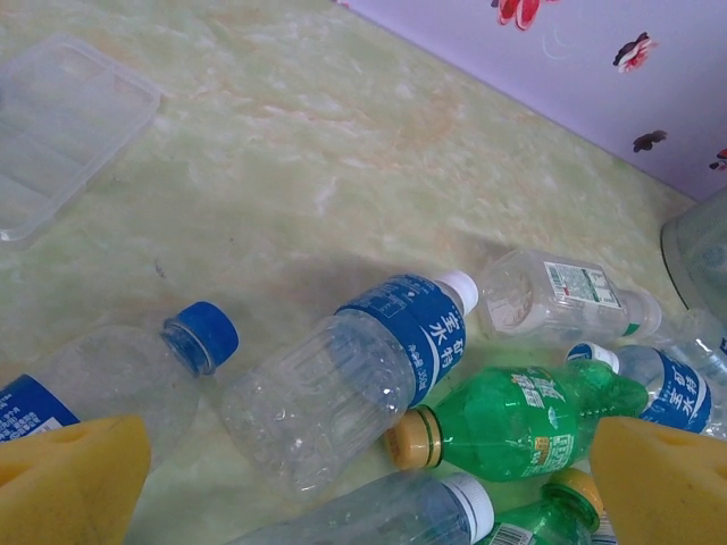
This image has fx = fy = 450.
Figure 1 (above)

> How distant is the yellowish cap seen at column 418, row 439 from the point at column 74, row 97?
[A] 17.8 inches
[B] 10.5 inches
B
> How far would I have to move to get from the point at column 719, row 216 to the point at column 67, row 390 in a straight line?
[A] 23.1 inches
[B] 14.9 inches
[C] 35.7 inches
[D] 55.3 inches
A
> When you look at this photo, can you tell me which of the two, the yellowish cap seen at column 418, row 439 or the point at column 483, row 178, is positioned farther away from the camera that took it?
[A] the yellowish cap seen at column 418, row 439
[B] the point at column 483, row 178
B
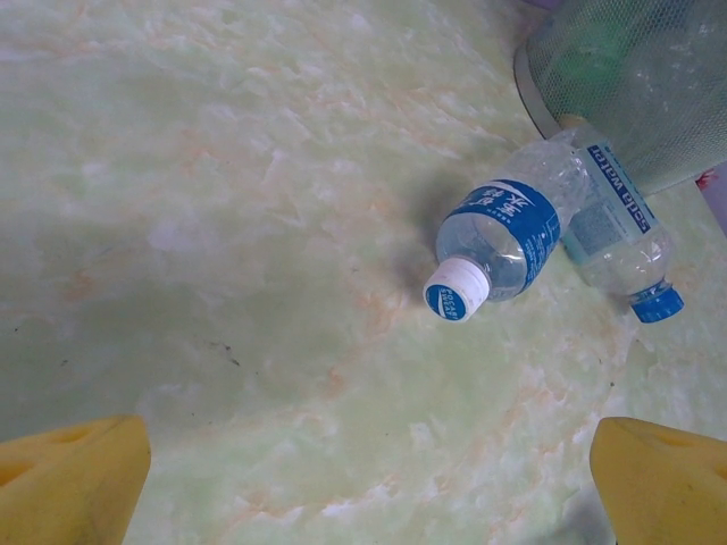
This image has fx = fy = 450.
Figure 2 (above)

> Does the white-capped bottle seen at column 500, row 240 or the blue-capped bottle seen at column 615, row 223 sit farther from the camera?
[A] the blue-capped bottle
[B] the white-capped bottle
A
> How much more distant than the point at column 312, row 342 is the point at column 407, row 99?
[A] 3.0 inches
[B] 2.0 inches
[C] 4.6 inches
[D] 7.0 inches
C
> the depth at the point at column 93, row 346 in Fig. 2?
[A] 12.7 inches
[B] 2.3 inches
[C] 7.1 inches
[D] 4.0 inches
C
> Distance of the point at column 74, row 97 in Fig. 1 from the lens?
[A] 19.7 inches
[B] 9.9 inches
B
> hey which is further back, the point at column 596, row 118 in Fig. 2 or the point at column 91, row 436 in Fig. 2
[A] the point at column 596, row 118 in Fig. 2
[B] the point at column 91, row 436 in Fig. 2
A
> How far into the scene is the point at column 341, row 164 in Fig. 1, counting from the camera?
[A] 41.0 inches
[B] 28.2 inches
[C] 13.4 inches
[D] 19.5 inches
C
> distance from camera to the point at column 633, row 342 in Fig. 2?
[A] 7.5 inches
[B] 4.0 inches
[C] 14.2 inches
C
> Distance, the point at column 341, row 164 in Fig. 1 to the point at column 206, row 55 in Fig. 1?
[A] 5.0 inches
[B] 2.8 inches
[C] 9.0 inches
A
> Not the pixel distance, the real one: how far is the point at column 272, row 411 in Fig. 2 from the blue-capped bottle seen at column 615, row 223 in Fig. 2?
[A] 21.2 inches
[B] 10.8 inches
B
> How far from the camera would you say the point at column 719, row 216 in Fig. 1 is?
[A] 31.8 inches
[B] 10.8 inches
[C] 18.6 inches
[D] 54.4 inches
C
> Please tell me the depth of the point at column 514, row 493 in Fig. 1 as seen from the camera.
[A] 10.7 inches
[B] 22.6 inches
A
